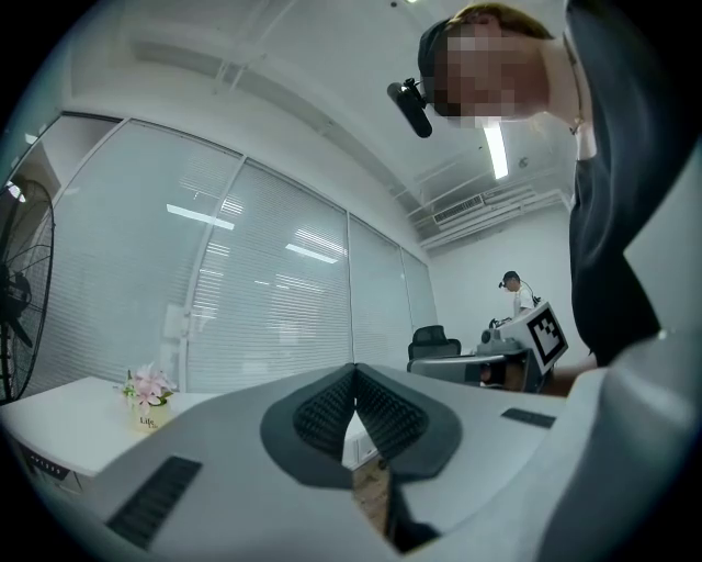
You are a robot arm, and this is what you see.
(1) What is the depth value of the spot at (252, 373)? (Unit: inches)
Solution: approx. 28.7 in
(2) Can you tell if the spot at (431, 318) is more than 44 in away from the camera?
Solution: yes
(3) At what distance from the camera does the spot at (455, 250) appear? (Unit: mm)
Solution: approx. 2912 mm
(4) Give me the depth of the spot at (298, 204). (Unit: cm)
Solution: approx. 126.7 cm
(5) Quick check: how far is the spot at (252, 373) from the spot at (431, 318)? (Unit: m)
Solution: approx. 2.561 m
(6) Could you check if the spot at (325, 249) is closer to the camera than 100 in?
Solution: yes
